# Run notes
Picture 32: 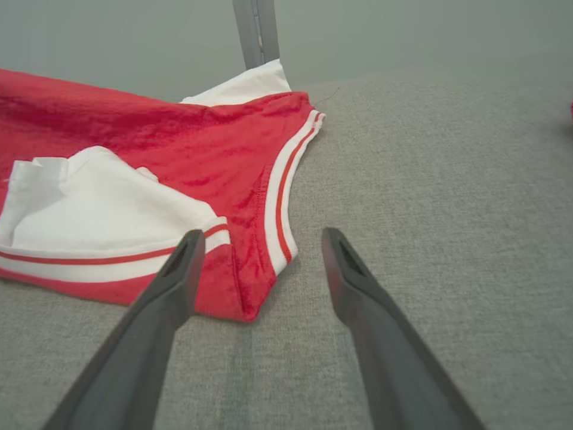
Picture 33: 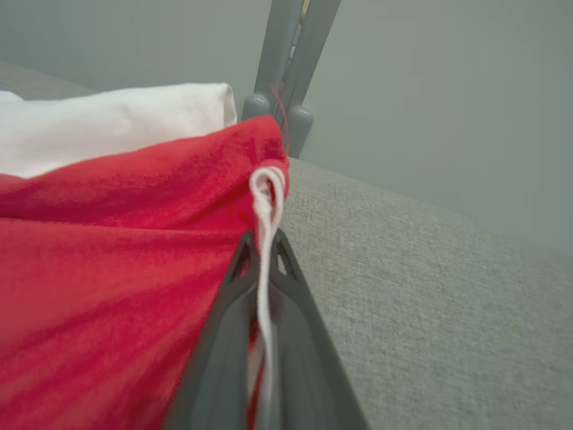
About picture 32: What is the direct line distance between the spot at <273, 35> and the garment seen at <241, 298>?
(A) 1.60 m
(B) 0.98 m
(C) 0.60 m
C
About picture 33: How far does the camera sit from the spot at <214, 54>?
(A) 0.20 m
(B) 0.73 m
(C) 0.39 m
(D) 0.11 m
C
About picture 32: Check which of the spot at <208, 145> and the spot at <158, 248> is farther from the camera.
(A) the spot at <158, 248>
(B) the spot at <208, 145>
B
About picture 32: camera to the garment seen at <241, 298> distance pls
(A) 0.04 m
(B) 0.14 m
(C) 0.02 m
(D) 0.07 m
B
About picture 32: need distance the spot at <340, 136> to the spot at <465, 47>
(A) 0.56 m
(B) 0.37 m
A
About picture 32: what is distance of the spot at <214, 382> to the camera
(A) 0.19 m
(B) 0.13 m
B
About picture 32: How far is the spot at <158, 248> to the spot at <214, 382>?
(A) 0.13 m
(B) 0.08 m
B
